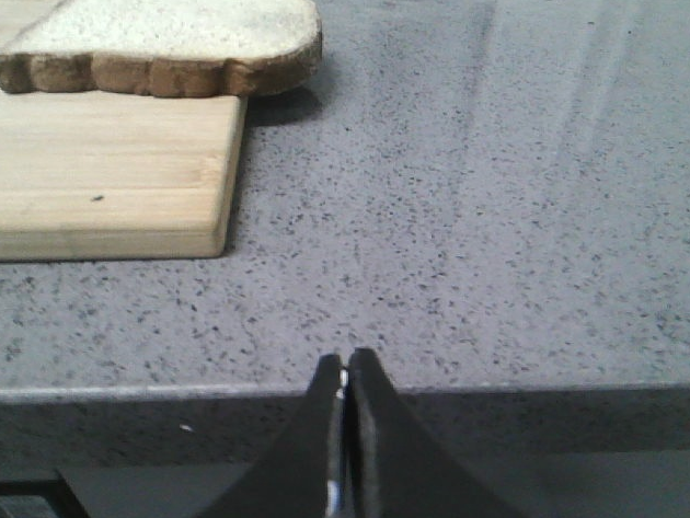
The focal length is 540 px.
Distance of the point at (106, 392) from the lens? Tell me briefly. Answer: Depth: 5.8 inches.
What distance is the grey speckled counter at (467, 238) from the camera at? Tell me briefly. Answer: Roughly 8.0 inches.
